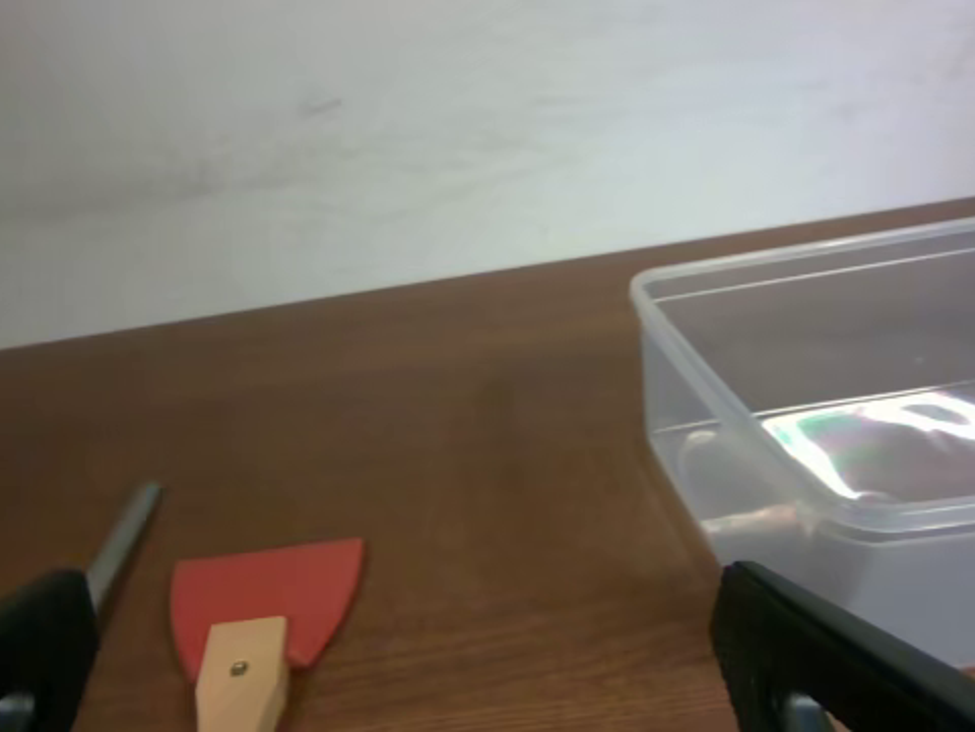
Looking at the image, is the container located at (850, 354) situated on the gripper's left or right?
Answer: The answer is right.
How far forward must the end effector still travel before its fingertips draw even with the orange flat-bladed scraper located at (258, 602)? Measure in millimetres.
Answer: I'd say 158 millimetres.
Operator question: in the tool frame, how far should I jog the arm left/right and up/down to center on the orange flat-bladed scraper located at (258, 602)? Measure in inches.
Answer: The gripper should go 2.7 inches to the left and 6.4 inches down.
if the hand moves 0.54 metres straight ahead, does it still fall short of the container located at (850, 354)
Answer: No.
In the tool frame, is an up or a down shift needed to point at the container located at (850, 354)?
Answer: In gripper coordinates, pointing straight at the container located at (850, 354) requires the gripper to move down.
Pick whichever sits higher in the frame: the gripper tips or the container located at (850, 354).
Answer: The container located at (850, 354) is higher in the frame.
